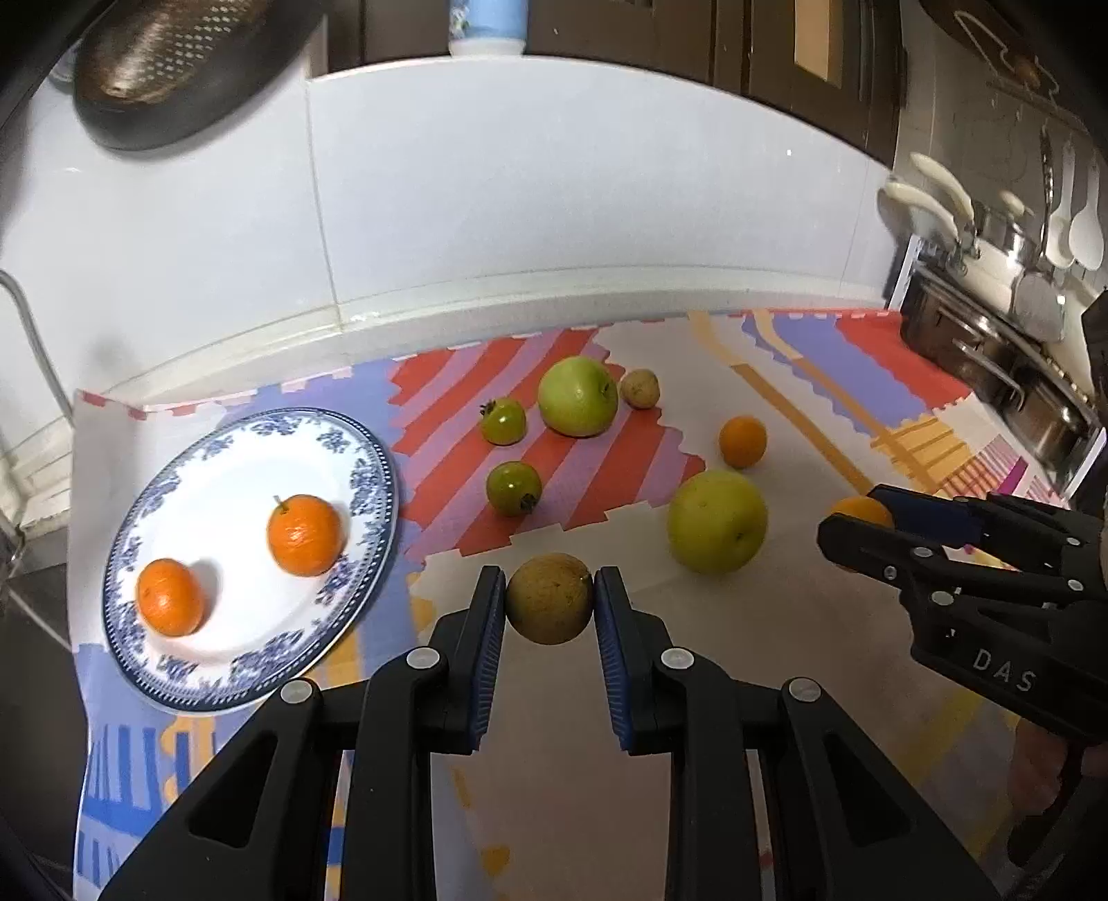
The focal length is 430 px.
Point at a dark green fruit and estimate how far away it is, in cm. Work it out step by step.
Pixel: (513, 486)
Opposite edges: (486, 488), (541, 488)
Size in pixels = 541 - 486 = 55 px
Real size ≈ 2.8 cm
Distance = focal length * real size / size in pixels = 430 * 2.8 / 55 = 21.9 cm
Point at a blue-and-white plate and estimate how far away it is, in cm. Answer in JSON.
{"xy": [201, 514], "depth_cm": 20.6}
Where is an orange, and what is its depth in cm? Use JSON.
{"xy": [305, 527], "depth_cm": 17.1}
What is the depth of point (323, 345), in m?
0.29
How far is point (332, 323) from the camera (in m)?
0.29
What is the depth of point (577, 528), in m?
0.22
